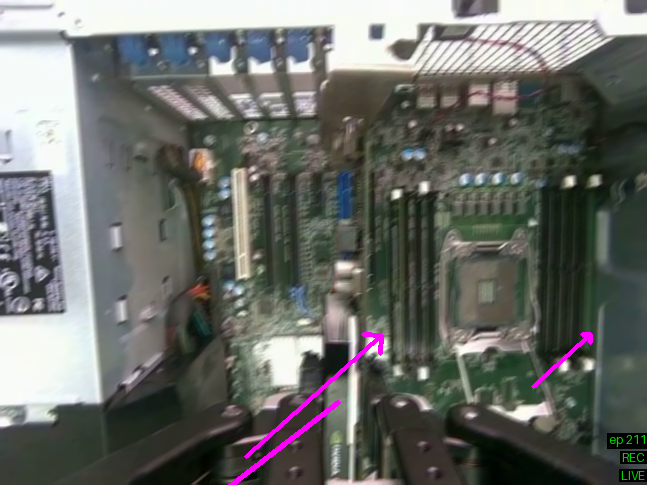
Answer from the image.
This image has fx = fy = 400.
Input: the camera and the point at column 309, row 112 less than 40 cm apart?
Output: yes
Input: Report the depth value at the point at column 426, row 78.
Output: ~27.9 cm
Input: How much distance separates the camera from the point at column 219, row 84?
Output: ~22.5 cm
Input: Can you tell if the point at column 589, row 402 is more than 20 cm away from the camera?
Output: yes
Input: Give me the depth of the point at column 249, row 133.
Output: ~31.4 cm
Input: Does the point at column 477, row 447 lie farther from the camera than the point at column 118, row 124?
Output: no
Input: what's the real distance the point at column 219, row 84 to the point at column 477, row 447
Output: ~21.4 cm
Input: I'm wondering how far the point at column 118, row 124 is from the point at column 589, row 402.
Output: ~40.9 cm
